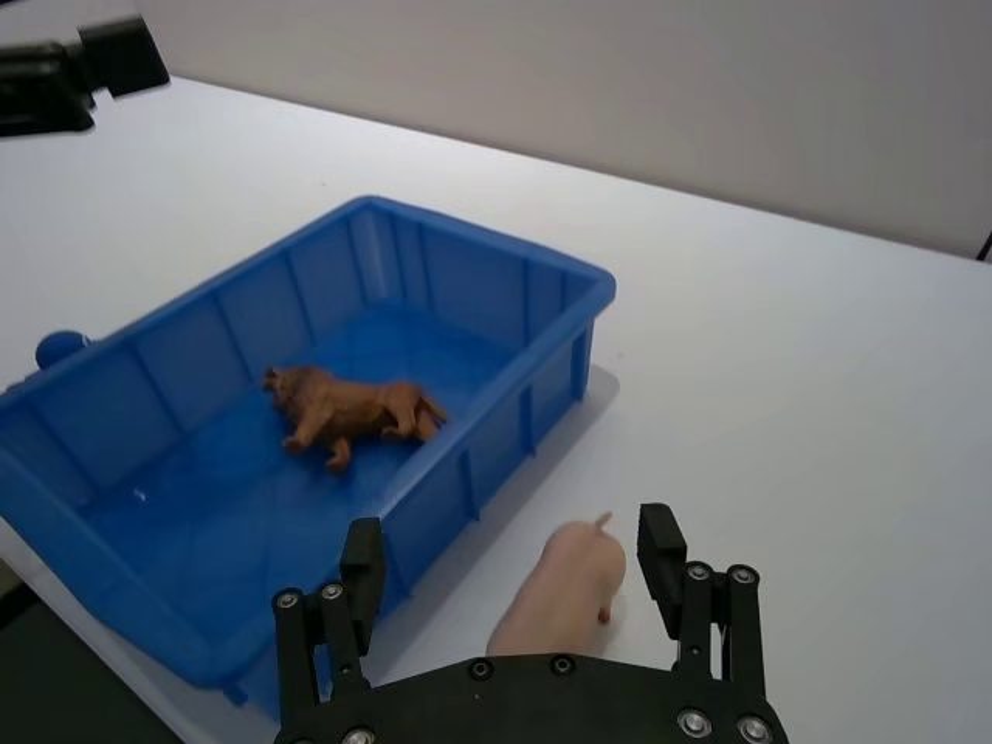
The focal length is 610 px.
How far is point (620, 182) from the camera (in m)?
0.539
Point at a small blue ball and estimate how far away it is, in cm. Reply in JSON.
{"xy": [56, 347], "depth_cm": 32.7}
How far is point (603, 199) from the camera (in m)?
0.517
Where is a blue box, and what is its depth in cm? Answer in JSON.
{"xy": [149, 481], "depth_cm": 30.3}
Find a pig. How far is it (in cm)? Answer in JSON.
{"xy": [555, 613], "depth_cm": 20.0}
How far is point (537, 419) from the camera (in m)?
0.301
